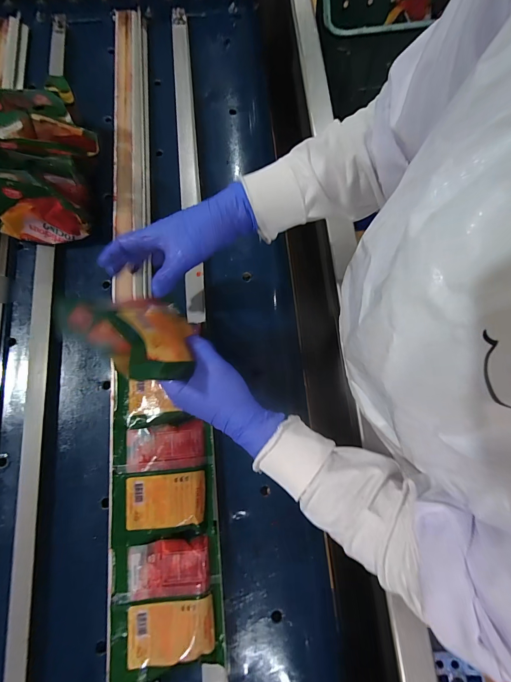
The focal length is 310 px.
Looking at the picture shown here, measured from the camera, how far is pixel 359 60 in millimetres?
743

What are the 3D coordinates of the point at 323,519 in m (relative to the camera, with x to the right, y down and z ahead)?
(0.057, 0.153, 0.268)

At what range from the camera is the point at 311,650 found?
15.97 inches

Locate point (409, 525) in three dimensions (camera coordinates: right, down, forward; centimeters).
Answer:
(12.0, 14.5, 24.7)

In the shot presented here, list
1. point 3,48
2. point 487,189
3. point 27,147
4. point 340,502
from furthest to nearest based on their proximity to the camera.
point 3,48, point 27,147, point 340,502, point 487,189

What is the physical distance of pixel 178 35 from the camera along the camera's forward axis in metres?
0.625

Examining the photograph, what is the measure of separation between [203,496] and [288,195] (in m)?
0.374

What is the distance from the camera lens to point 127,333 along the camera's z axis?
0.253 m

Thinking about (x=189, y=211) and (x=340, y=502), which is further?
(x=189, y=211)

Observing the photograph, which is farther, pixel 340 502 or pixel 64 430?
pixel 64 430

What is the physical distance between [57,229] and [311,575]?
625 mm

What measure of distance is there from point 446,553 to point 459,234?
21.8cm

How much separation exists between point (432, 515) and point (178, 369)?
0.235m

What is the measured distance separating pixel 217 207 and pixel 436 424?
0.262 metres

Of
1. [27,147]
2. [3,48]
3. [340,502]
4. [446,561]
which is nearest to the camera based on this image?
[446,561]

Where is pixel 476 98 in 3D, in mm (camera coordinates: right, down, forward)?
(105, -116, 154)

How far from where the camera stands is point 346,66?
753 millimetres

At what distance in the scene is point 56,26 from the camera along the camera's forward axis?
0.605 metres

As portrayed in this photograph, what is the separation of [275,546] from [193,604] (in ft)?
0.386

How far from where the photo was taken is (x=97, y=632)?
382 mm

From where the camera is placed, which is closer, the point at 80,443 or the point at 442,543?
the point at 442,543

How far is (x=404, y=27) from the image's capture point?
0.688 m

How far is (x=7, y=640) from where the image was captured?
37.4 cm
